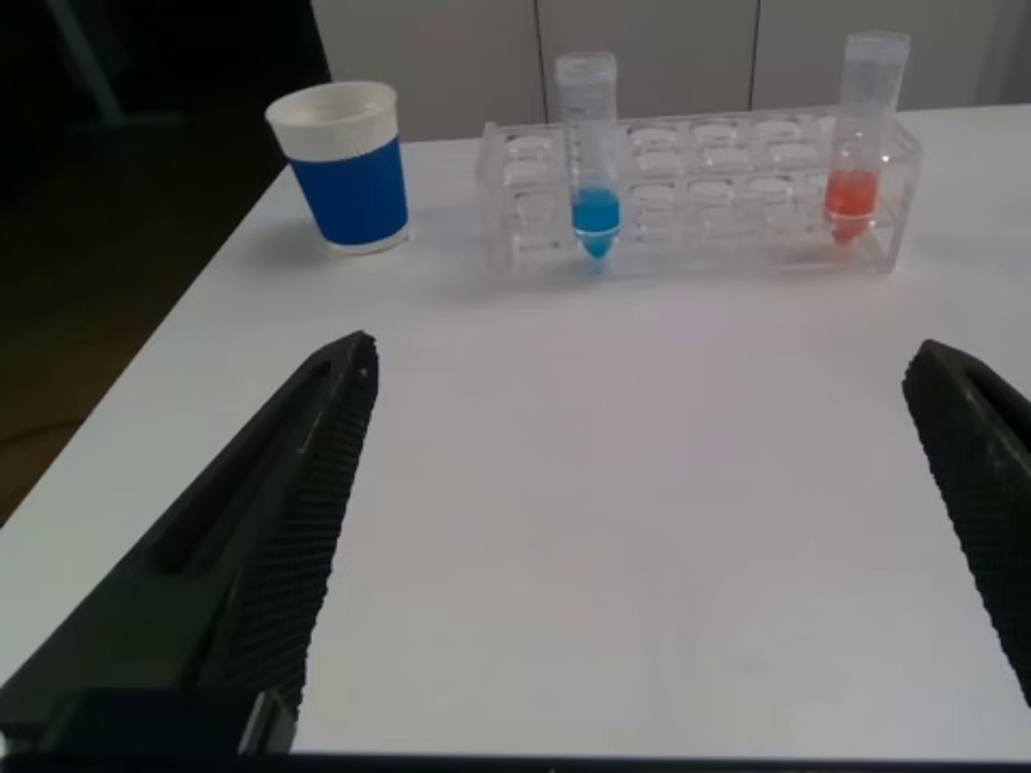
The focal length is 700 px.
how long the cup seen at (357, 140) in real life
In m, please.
0.106 meters
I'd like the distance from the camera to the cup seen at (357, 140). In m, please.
0.409 meters
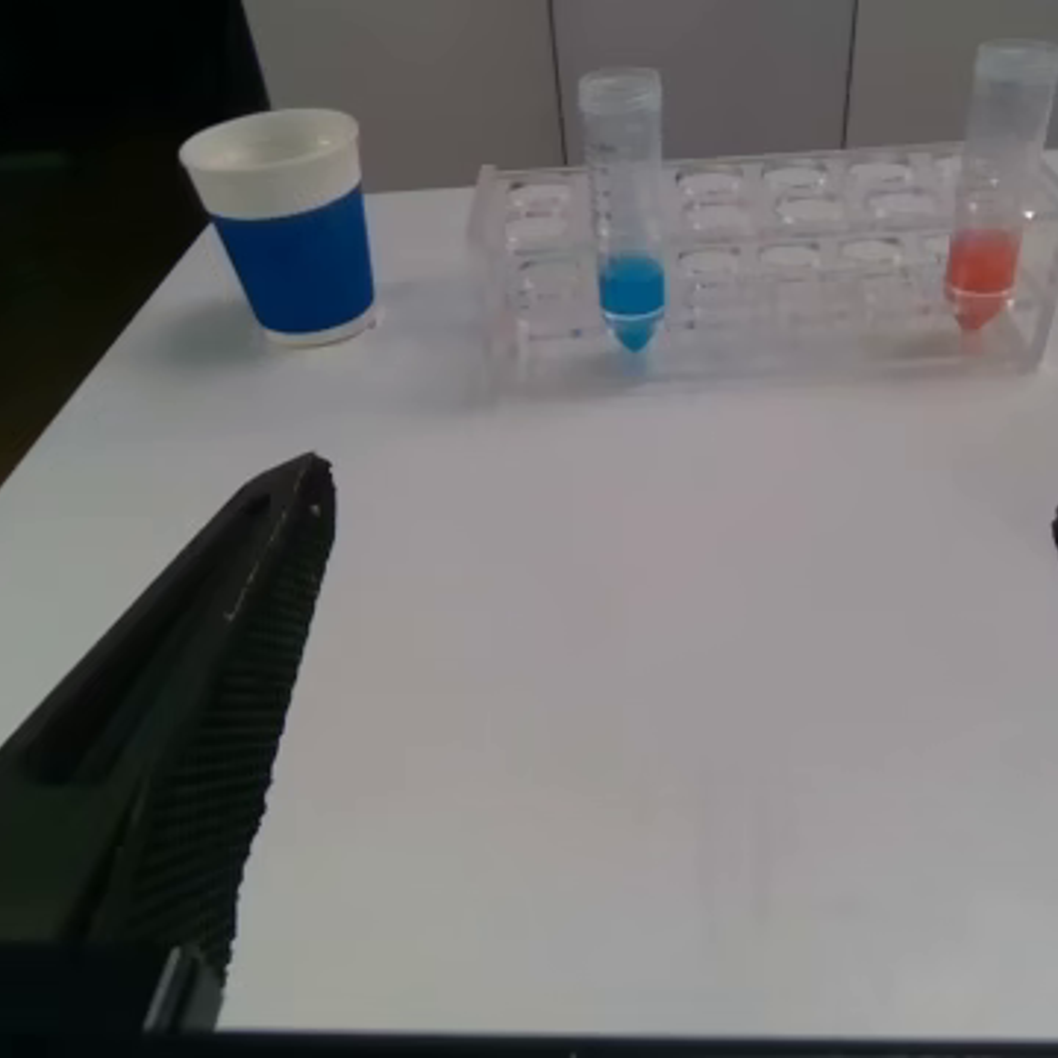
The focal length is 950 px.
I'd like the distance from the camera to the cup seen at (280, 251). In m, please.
0.424 meters
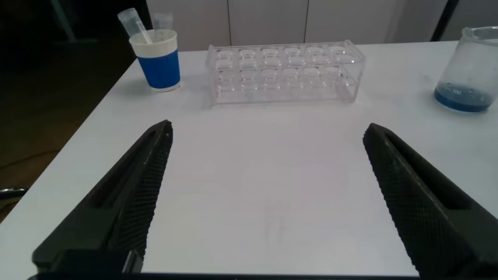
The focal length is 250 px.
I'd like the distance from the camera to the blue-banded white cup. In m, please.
0.406 meters
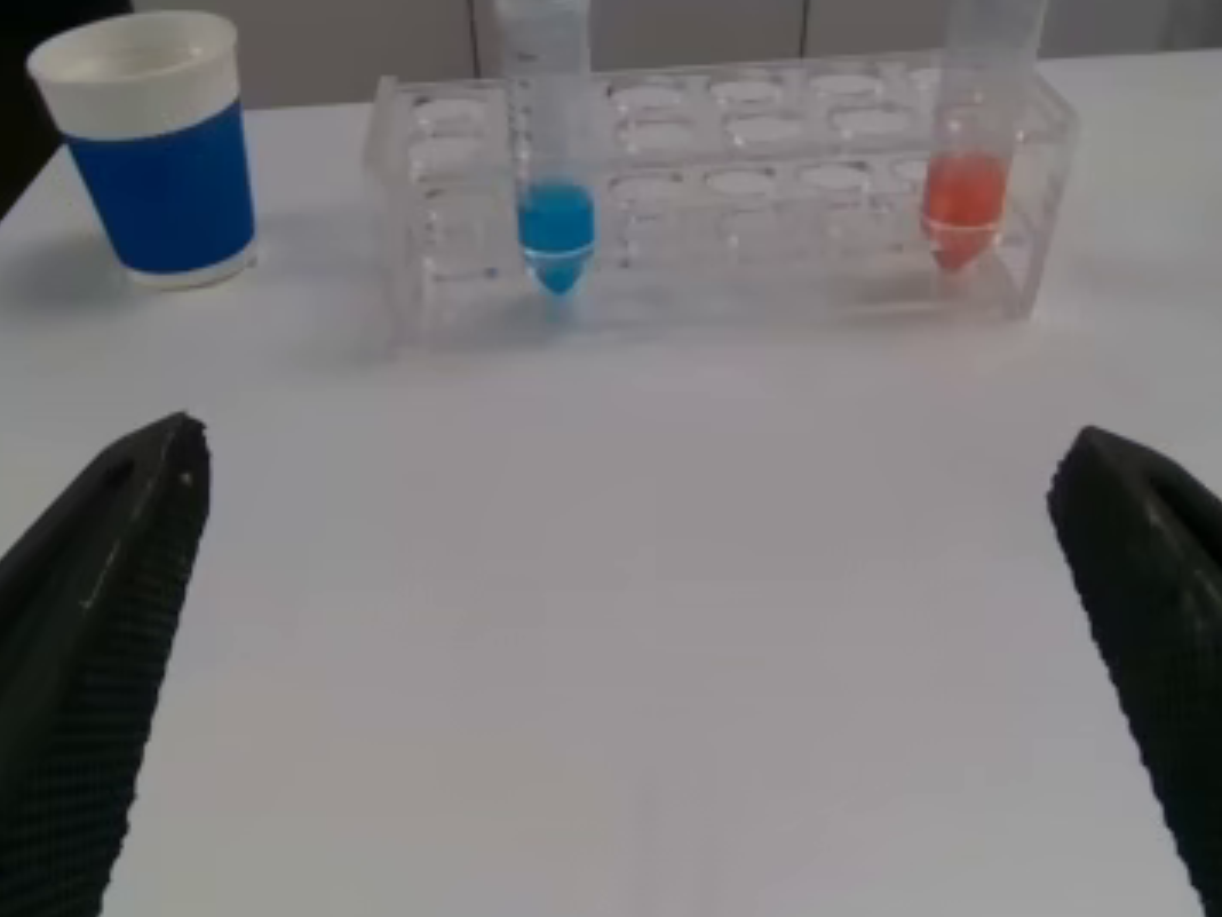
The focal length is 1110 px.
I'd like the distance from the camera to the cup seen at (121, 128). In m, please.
0.409 meters
